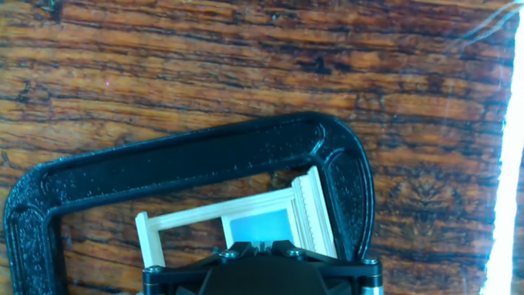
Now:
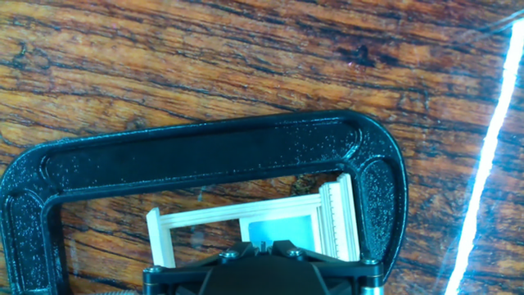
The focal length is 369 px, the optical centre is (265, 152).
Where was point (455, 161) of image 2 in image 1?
[416, 150]
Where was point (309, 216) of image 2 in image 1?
[285, 210]
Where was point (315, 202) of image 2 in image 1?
[289, 196]
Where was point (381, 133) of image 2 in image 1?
[342, 129]
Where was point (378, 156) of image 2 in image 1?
[341, 149]
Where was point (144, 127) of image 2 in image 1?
[132, 142]
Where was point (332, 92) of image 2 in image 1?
[296, 98]
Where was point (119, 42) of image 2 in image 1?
[108, 72]
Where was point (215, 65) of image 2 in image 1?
[192, 85]
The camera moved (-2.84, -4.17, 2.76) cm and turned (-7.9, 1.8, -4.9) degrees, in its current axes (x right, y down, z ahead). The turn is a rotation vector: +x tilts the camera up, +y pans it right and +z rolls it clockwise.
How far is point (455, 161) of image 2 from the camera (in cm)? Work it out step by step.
Match in image 1: (416, 150)
Lens distortion: small
Corrected for the turn = (416, 150) rotated by (7.9, -1.8, 4.9) degrees = (406, 112)
Shift in x = 406 − 455 = -49 px
Pixels from centre = 406 − 265 = 141 px
Depth = (focal length × move right − pixels from centre × move ahead) ÷ shift = (369 × (-2.84) − 141 × 2.76) ÷ (-49) = (-1047.96 − 389.16) ÷ (-49) = -1437.12 ÷ (-49) = 29.3 cm
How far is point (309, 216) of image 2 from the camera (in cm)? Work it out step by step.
Match in image 1: (285, 210)
Lens distortion: small
Corrected for the turn = (285, 210) rotated by (7.9, -1.8, 4.9) degrees = (270, 160)
Shift in y = 160 − 216 = -56 px
Pixels from centre = 160 − 152 = 8 px
Depth = (focal length × move down − pixels from centre × move ahead) ÷ shift = (369 × (-4.17) − 8 × 2.76) ÷ (-56) = (-1538.73 − 22.08) ÷ (-56) = -1560.81 ÷ (-56) = 27.9 cm
